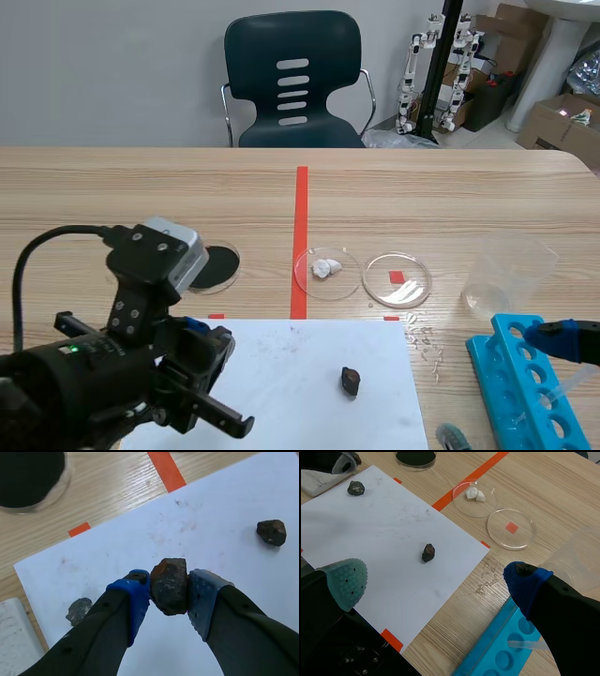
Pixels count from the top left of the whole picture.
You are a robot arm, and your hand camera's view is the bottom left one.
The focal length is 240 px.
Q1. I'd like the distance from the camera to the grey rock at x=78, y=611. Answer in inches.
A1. Roughly 8 in.

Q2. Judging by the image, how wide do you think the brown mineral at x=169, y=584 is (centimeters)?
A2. Somewhere near 2 cm.

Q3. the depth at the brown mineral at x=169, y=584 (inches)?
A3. The camera is 5 in from the brown mineral at x=169, y=584.

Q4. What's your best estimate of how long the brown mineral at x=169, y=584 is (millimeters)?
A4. It measures roughly 33 mm.

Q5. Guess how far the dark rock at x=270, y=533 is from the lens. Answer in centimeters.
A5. Maybe 21 cm.

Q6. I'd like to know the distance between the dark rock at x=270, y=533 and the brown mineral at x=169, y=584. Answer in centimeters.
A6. It comes to 13 cm.

